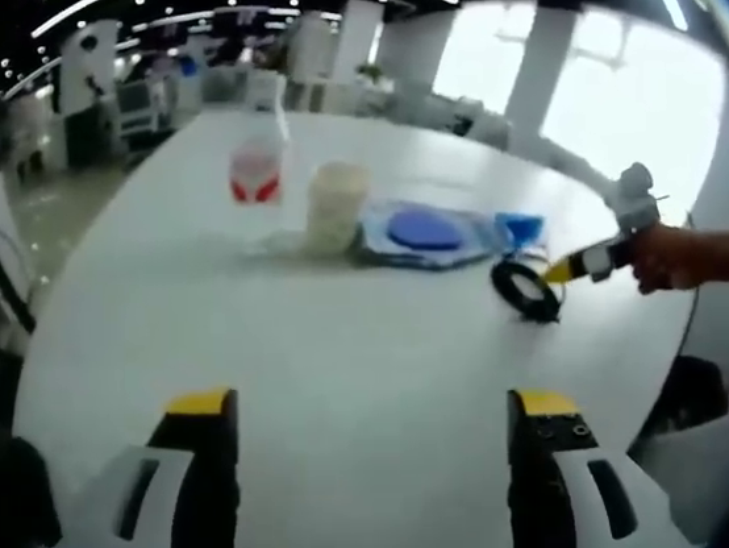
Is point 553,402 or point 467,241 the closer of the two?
point 553,402

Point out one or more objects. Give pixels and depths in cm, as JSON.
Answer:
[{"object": "cup", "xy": [336, 206], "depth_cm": 25.3}]

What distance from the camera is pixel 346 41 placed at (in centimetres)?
369.5

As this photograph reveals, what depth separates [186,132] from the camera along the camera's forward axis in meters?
0.563

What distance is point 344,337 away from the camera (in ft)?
0.724

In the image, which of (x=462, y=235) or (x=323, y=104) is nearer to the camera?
(x=462, y=235)

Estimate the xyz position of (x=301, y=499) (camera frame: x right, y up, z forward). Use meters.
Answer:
(-0.038, -0.132, 0.121)

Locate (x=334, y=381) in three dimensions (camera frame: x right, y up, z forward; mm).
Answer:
(-21, -77, 190)

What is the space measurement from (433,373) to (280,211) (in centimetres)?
26.4

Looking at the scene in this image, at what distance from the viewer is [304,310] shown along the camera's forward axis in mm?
233

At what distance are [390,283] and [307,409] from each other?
0.152 meters

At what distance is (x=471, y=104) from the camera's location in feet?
7.748

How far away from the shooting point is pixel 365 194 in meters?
0.263

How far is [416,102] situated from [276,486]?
2.664 meters

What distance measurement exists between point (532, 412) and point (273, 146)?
0.255 m

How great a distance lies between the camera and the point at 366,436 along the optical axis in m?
0.162

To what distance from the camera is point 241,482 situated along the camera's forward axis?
0.393ft

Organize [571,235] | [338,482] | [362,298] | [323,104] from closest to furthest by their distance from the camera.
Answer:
[338,482], [362,298], [571,235], [323,104]
